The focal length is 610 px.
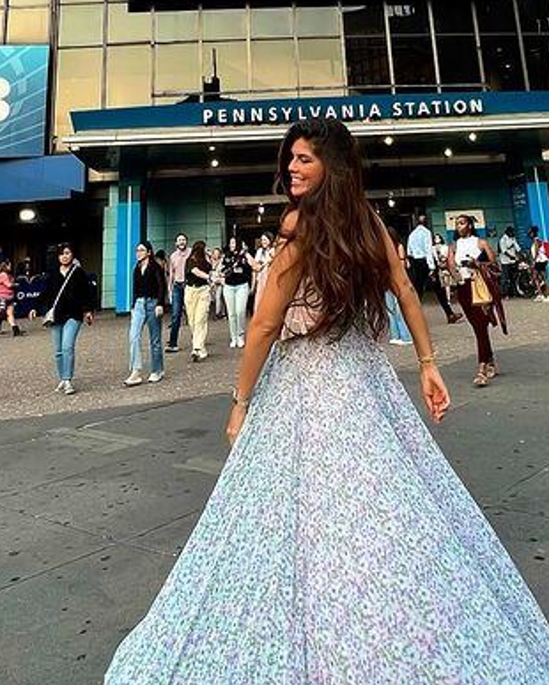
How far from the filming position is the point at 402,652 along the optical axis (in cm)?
159

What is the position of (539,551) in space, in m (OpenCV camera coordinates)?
(1.31, 0.98, 3.20)

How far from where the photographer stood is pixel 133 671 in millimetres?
1860

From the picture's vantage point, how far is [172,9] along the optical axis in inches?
779

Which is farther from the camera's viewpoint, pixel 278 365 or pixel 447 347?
pixel 447 347

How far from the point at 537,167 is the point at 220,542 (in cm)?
1958

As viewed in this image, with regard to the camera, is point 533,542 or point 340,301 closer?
point 340,301

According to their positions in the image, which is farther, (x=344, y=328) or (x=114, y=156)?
(x=114, y=156)

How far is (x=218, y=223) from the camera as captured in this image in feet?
65.8

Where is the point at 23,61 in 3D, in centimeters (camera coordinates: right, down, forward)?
(-872, -980, 1986)

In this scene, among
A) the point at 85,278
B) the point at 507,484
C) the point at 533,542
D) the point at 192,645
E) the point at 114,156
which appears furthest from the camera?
the point at 114,156

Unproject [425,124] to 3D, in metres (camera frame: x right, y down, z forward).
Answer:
(4.12, -5.91, 15.42)

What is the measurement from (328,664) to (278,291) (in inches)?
36.7

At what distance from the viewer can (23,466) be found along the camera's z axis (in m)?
5.09

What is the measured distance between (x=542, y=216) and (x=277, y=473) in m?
19.1

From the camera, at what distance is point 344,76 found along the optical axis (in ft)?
64.6

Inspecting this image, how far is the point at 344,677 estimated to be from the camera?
159cm

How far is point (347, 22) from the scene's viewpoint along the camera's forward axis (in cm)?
1968

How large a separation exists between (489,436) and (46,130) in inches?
780

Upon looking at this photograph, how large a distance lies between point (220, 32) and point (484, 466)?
19.4m

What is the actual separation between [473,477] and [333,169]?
298 cm

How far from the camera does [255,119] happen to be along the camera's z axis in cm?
1565

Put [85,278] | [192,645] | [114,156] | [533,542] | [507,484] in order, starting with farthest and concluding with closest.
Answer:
[114,156] > [85,278] > [507,484] > [533,542] > [192,645]
